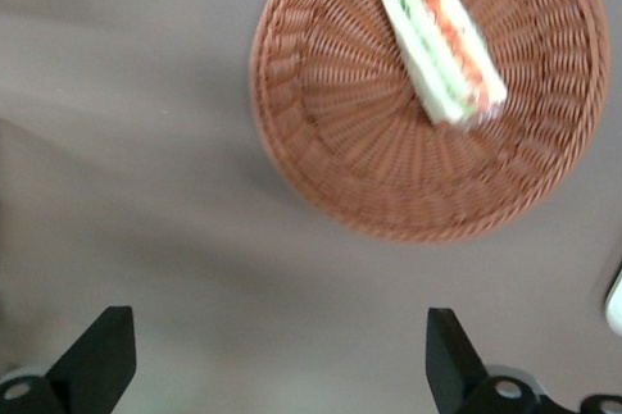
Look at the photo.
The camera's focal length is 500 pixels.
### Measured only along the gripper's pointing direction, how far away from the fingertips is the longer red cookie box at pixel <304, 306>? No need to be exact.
Not in view

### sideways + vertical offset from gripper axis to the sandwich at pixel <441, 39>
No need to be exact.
Right by 101 millimeters, up by 102 millimeters

